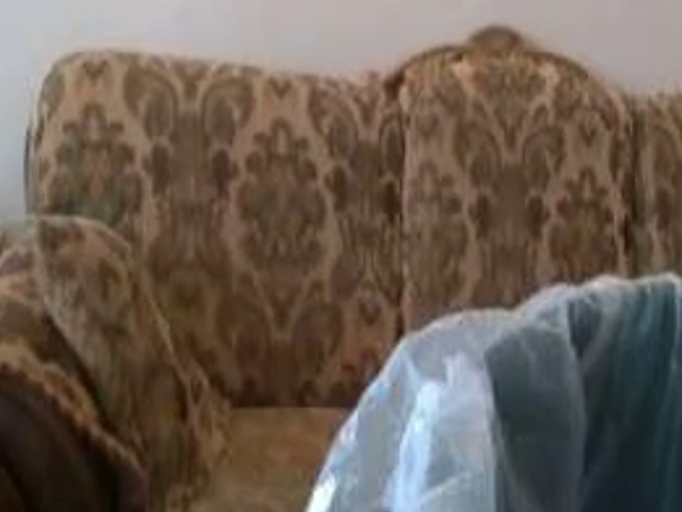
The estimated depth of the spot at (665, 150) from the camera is 190.0 centimeters.
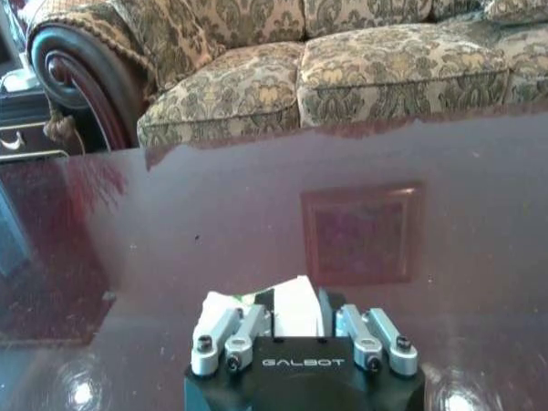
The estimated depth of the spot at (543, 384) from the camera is 18.9 centimeters.
